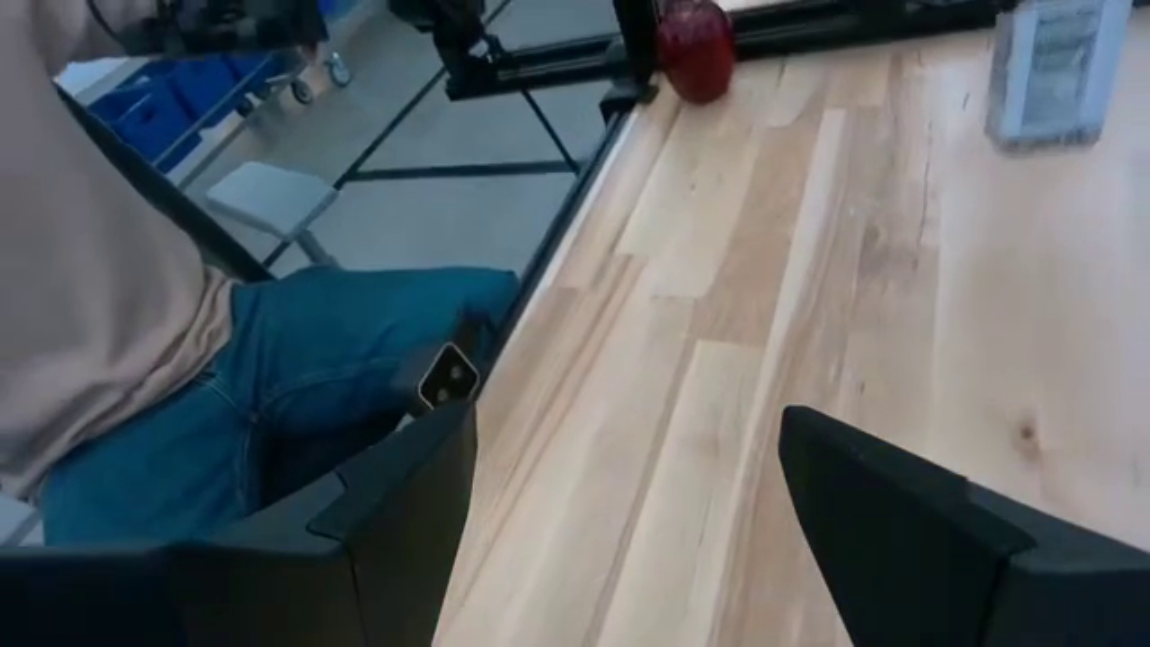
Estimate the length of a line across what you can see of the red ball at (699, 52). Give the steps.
Real span ≈ 6.9 cm
Edge pixels: (656, 52), (734, 52)
Apparent span = 734 − 656 = 78 px
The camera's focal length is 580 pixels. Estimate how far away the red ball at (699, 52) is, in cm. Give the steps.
Distance = focal length × real span / apparent span = 580 × 6.9 / 78 = 51.3 cm
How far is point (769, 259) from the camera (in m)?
0.400
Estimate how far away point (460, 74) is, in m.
0.722
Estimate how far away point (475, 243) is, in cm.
189.2
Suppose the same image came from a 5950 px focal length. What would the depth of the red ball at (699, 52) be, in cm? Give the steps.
Distance = focal length × real span / apparent span = 5950 × 6.9 / 78 = 526.3 cm
